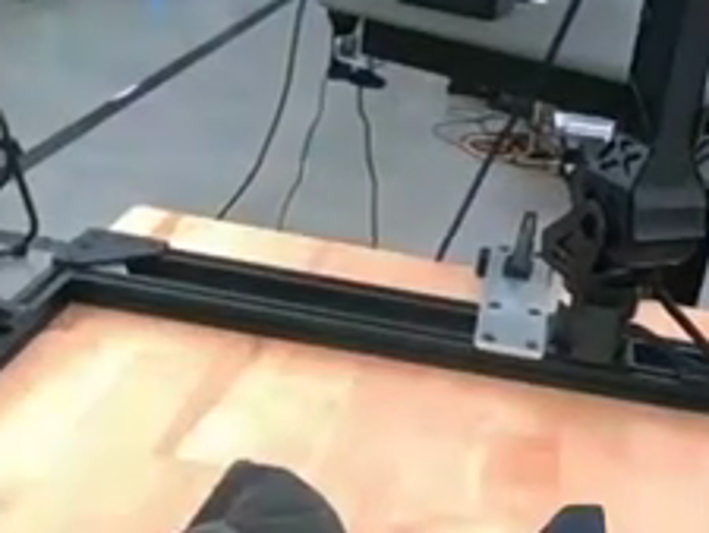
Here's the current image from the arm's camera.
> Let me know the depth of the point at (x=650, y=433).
Around 67.2 cm.
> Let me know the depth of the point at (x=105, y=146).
Around 344.0 cm.
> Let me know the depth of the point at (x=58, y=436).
Around 61.9 cm.
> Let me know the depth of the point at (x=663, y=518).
Around 58.6 cm.
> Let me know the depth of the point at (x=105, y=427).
Around 63.2 cm.
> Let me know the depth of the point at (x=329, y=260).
Around 85.9 cm.
